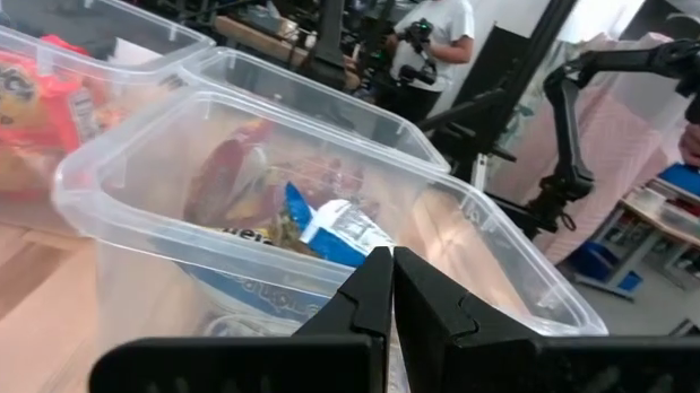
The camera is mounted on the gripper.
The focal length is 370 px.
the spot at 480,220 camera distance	31 cm
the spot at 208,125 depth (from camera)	28 cm
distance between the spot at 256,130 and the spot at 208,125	4 cm
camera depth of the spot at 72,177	13 cm
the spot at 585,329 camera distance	19 cm
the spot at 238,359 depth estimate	4 cm
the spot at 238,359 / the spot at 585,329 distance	22 cm
